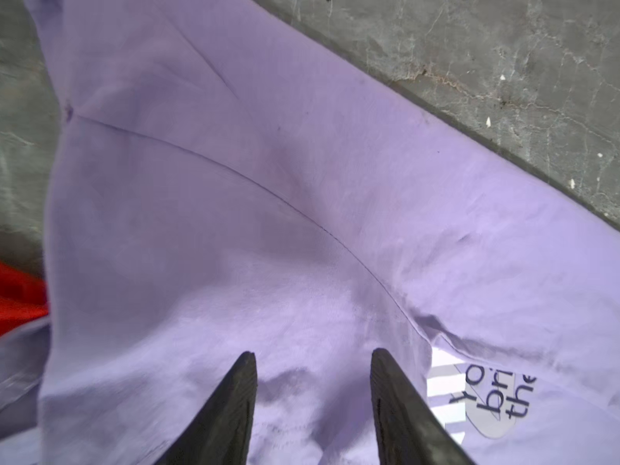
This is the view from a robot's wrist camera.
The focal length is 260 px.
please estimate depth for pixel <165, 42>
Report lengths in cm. 11.2 centimetres, roughly.
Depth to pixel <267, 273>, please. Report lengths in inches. 5.2 inches or so.
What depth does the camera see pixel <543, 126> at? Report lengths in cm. About 15.3 centimetres from the camera.
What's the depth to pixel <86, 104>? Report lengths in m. Estimated at 0.108 metres.
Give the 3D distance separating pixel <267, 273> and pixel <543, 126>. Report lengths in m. It comes to 0.182 metres.
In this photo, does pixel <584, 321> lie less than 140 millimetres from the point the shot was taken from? no
